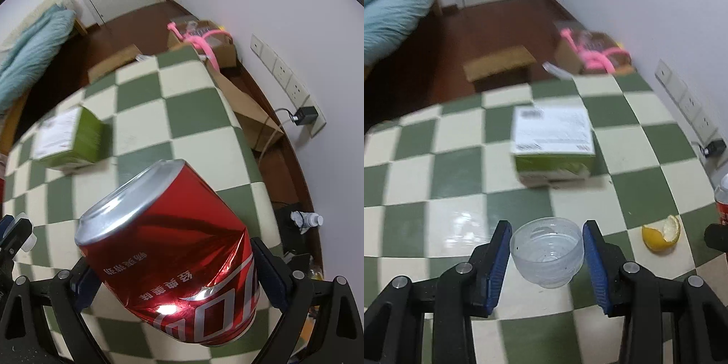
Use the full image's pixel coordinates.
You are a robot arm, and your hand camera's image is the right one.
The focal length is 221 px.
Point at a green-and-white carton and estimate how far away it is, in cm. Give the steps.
Pixel: (554, 144)
Edges: (511, 147), (592, 137)
Size in the image = √((592 - 511)² + (147 - 137)²) = 82 px
Real size ≈ 8.7 cm
Distance = focal length · real size / size in the image = 221 · 8.7 / 82 = 23.4 cm
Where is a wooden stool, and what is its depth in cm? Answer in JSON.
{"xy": [501, 65], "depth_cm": 77.7}
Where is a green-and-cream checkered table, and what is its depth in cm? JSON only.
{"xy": [458, 176], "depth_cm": 27.3}
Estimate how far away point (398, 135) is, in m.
0.311
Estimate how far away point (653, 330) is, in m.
0.045
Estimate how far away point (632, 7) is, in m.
0.708
